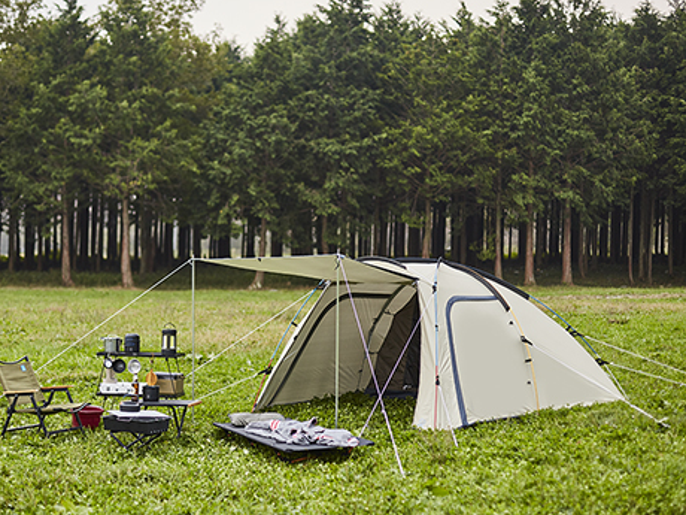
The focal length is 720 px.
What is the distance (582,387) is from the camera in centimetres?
891

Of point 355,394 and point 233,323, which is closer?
point 355,394

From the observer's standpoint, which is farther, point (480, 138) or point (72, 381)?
point (480, 138)

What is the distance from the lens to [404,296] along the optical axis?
1027 cm

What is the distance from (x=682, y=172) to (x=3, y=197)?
32.4 m

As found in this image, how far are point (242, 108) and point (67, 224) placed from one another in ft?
31.9

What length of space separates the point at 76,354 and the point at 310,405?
5.69m

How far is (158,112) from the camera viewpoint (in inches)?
1286

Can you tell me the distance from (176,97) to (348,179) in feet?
29.2

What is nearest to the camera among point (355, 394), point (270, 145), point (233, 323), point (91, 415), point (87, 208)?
point (91, 415)

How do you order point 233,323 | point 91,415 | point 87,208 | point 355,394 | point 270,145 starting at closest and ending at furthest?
point 91,415 → point 355,394 → point 233,323 → point 270,145 → point 87,208

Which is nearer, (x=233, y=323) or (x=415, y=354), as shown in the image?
(x=415, y=354)

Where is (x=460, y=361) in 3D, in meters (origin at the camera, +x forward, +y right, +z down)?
(8.04, 1.29, 1.16)

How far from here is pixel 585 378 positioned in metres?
8.61

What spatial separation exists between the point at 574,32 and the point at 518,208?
8778 millimetres

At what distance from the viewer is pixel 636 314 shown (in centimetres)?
1854

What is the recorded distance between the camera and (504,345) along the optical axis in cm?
847

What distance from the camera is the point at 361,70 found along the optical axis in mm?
34156

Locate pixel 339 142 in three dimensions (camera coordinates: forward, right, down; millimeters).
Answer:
(32560, -181, -5192)

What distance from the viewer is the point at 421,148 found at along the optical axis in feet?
108

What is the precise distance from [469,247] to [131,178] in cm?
1777

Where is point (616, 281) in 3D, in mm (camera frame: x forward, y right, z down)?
(36021, 13389, 1174)

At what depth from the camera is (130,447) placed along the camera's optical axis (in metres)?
6.97
